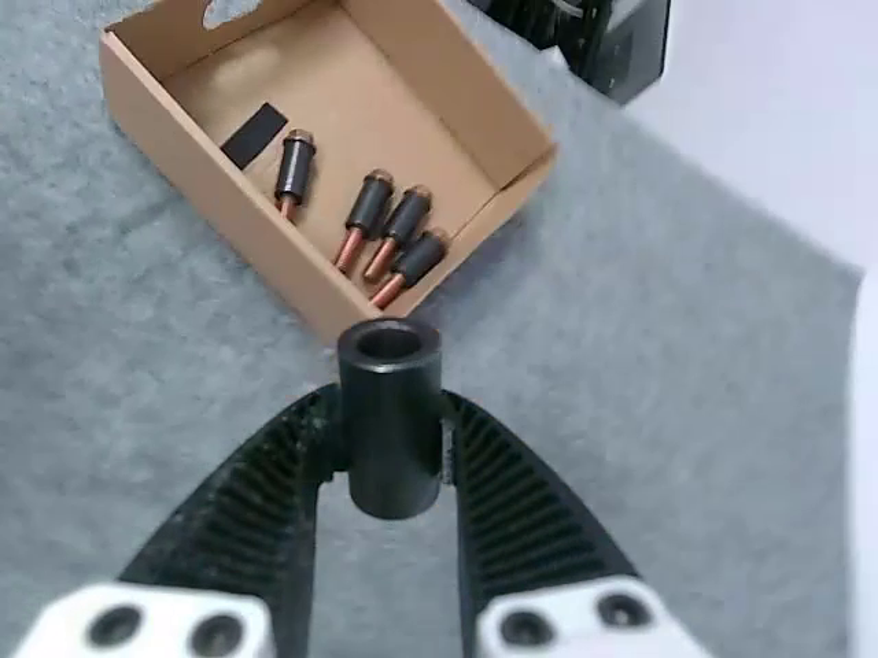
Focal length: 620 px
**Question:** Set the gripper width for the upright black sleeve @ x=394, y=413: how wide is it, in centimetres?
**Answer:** That'd be about 2.2 centimetres.

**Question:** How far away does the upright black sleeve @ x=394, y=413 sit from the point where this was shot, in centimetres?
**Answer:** About 11.9 centimetres.

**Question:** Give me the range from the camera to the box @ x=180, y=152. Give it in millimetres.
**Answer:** Looks like 311 millimetres.

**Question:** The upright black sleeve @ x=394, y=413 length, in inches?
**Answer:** 1.7 inches.

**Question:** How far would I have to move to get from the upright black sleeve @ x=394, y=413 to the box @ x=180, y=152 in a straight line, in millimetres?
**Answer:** roughly 246 millimetres

